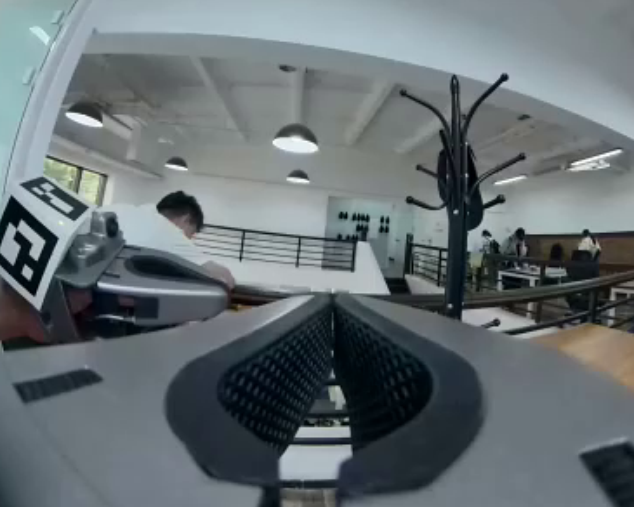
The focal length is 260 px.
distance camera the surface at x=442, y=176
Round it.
Approximately 0.66 meters
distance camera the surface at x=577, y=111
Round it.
Approximately 1.11 meters
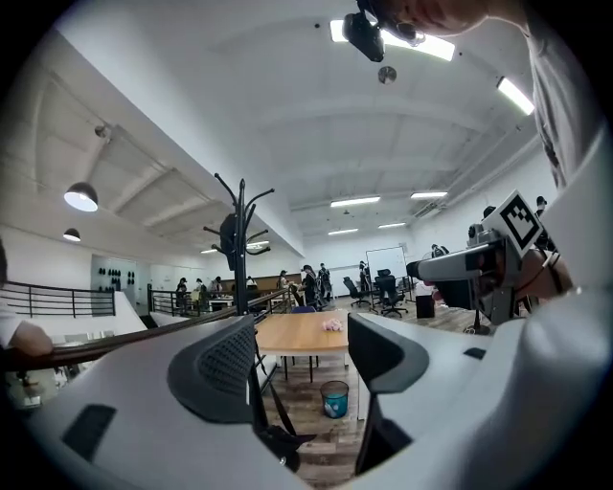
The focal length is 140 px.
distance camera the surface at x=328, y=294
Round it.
Approximately 5.10 meters
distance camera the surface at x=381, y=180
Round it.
Approximately 3.49 meters
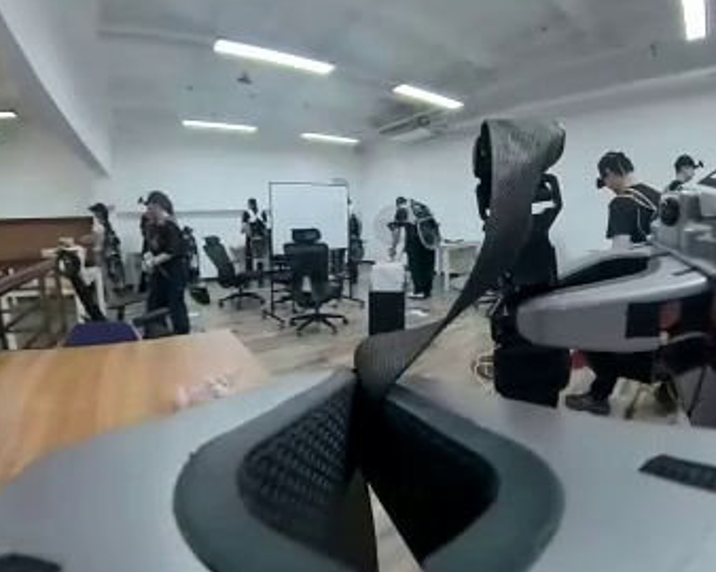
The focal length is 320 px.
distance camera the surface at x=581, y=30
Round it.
Approximately 2.70 meters
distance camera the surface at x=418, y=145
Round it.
Approximately 5.64 meters
